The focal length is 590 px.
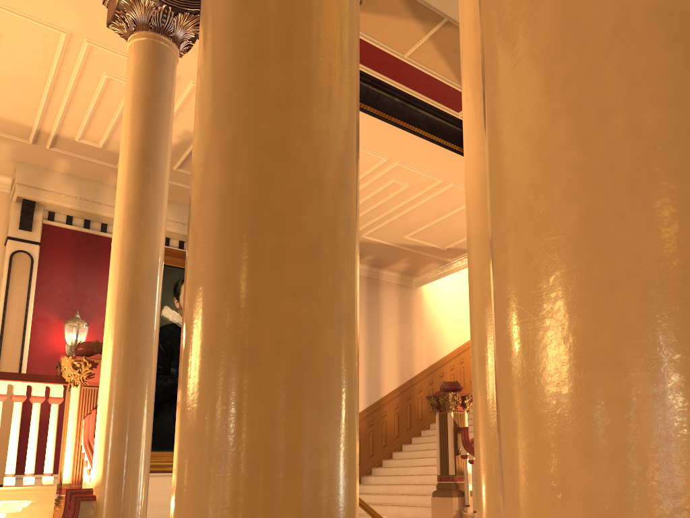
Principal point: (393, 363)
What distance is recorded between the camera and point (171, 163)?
7.90m

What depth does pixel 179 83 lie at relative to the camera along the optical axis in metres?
6.31

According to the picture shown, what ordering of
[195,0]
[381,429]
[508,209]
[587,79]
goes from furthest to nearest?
1. [381,429]
2. [195,0]
3. [508,209]
4. [587,79]

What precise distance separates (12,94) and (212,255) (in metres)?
7.15

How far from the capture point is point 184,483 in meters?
1.02

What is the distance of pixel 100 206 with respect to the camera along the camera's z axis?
8339 mm

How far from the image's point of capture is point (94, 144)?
24.2ft

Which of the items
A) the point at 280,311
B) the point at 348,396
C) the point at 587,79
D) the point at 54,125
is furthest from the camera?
the point at 54,125

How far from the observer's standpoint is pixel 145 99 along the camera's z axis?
426cm

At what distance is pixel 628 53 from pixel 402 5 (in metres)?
5.61

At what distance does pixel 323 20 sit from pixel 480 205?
695 mm

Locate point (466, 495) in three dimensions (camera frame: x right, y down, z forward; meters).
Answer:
(0.95, 1.62, 7.22)

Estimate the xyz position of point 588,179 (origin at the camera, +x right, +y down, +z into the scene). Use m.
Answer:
(0.14, -0.13, 0.43)

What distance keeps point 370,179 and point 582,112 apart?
27.5ft

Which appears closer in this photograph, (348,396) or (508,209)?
(508,209)

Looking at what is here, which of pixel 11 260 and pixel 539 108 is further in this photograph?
pixel 11 260

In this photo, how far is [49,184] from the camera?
795 centimetres

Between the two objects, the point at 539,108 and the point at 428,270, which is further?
the point at 428,270

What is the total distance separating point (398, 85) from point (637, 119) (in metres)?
6.46

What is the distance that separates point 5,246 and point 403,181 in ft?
18.2

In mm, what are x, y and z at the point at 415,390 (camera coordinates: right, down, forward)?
(516, 558, 12257)

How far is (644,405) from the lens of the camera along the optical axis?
14.9 inches

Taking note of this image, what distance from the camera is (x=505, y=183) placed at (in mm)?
511
